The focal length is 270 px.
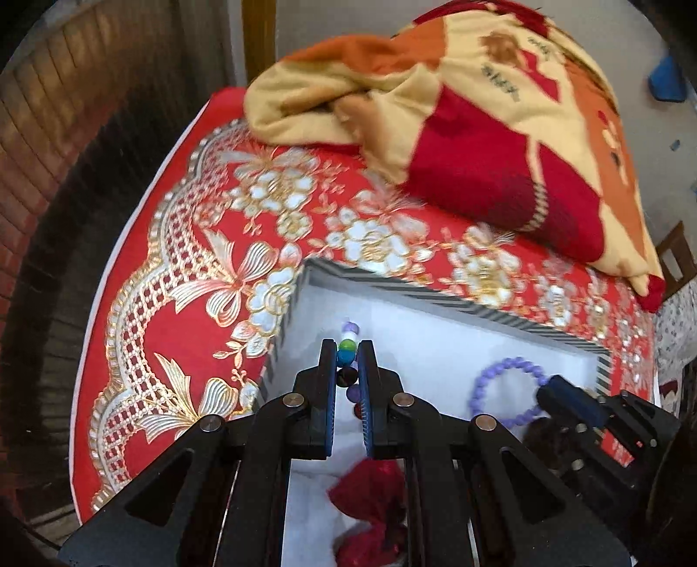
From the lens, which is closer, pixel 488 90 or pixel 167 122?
pixel 488 90

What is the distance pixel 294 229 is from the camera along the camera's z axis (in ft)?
0.663

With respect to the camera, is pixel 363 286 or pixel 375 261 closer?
pixel 363 286

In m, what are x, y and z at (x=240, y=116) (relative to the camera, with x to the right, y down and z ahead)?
(-0.115, -0.187, 0.237)

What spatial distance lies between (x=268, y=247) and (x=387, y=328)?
0.346ft

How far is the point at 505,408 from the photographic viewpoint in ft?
0.583

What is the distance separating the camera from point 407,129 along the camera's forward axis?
0.648ft

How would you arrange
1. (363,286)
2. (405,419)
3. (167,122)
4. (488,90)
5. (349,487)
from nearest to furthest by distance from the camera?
(405,419)
(349,487)
(363,286)
(488,90)
(167,122)

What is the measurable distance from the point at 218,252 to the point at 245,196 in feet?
0.179

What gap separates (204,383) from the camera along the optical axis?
0.511ft

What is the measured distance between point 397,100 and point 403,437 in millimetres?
248

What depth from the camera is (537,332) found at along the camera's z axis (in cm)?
18.2

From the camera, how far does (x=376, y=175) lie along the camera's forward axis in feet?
0.763

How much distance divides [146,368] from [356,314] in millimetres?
161

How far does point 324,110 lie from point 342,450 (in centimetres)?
29.2

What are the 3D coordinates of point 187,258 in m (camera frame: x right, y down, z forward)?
(-0.121, -0.021, 0.181)

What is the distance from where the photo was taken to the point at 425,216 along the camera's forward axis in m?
0.225

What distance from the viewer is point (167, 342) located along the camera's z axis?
0.159m

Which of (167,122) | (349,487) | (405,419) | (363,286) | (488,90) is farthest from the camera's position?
(167,122)

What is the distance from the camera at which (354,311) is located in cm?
18.5

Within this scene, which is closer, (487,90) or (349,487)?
(349,487)

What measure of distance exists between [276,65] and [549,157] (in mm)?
302

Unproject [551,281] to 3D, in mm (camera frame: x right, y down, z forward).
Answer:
(227, -5, 232)
